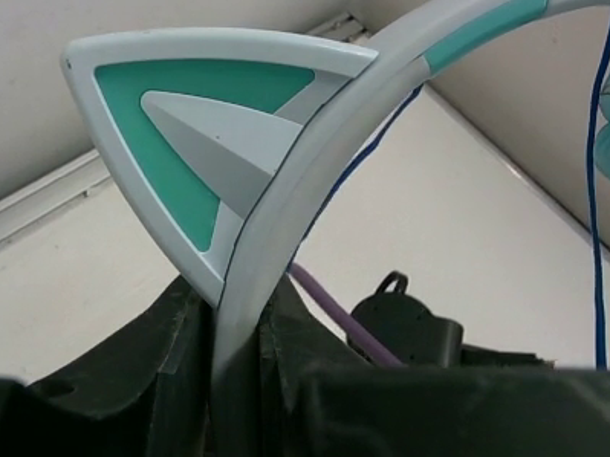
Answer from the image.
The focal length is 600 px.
Q: Which has more distance from the camera: pixel 139,281 or the cat ear seen at 201,135?
A: pixel 139,281
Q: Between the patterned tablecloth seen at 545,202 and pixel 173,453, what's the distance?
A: I don't see a patterned tablecloth.
